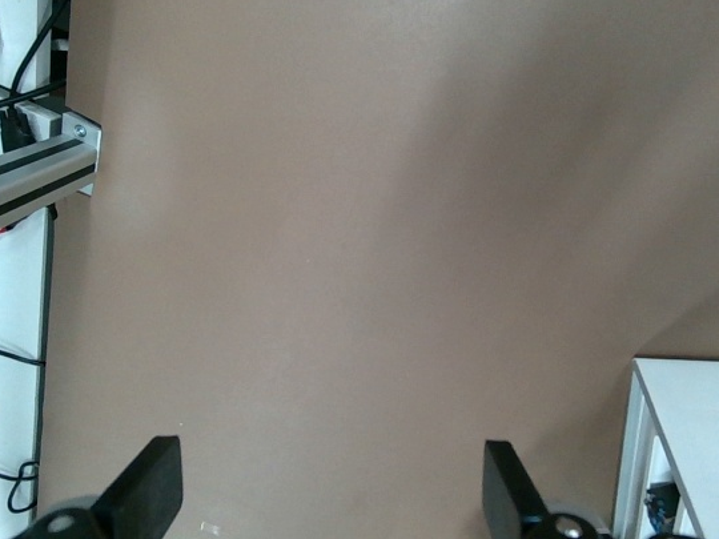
how far past point (268, 72) is point (109, 232), depth-wise
[cm] Number only.
Answer: 11.7
How far is the cabinet located at (714, 450) from me, looking through this camera (cm)? Number only.
Answer: 37.8
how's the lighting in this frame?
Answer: It's fairly dim and uneven, with soft shadows and brighter patches across the tan surface.
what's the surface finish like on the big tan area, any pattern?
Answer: Plain and smooth, slight sheen
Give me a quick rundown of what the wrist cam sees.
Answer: Mostly an empty tan surface, with two black gripper fingers poking in at the bottom. On the left there's a metal profile bar with black cables and white panels. A white box-like unit with an opening sits at the lower right.
What depth does the camera see point (464, 321) at (cm)? Number only.
Answer: 51.2
